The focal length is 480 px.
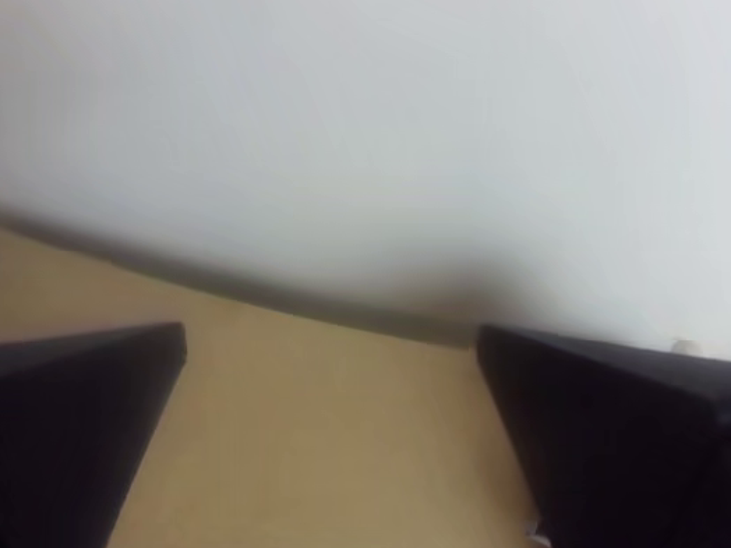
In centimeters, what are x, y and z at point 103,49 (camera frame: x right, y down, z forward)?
(-35.4, -29.6, 52.5)

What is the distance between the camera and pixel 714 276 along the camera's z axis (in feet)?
1.79

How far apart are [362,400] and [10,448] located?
451mm

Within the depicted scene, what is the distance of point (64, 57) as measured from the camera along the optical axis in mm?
544

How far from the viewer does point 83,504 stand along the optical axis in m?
0.06

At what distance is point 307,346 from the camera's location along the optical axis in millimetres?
535

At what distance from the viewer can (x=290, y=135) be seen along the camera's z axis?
1.837 feet

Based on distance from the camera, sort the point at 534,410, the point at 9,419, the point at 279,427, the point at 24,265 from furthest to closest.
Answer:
the point at 24,265
the point at 279,427
the point at 534,410
the point at 9,419

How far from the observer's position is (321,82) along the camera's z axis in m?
0.51

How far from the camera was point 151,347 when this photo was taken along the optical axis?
90 millimetres

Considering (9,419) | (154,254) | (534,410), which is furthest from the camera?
(154,254)

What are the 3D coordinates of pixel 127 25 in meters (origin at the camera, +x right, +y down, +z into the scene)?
(-0.305, -0.312, 0.499)

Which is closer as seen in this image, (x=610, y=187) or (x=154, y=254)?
(x=610, y=187)

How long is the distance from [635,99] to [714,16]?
13.9cm

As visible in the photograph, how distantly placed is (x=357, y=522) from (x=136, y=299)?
1.267ft

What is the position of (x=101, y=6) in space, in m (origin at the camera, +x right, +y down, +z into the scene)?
(-0.345, -0.342, 0.483)

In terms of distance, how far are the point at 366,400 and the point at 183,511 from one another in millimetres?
213

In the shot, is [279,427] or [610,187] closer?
[279,427]

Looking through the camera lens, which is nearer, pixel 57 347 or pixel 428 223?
pixel 57 347

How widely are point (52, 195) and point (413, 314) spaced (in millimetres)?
667

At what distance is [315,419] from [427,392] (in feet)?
0.39

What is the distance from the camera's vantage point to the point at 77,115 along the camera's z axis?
23.89 inches

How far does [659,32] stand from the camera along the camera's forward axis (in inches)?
14.99
